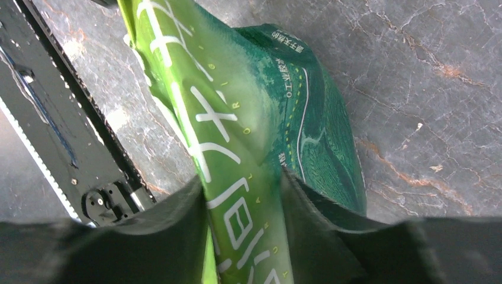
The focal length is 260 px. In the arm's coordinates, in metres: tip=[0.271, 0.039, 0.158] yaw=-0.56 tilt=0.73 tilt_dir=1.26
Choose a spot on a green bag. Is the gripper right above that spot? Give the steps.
Green bag: at (248, 99)
Spot straight below the gripper: (246, 172)
Gap right in the picture ~ 0.005 m
Gap up in the picture ~ 0.043 m
Picture right, in the arm's axes = (cos(yaw), sin(yaw)) = (cos(-0.56), sin(-0.56)) = (0.847, -0.531)
Picture up, in the arm's axes = (-sin(yaw), cos(yaw)) = (0.531, 0.847)
Move = gap right * picture right + gap up * picture up = 0.005 * (0.847, -0.531) + 0.043 * (0.531, 0.847) = (0.027, 0.034) m
Goal = tip + move = (0.271, 0.039) + (0.027, 0.034) = (0.298, 0.073) m
Length of the move = sqrt(0.027**2 + 0.034**2) = 0.043 m
Lined up (within 0.02 m)? 0.043 >= 0.02, so no
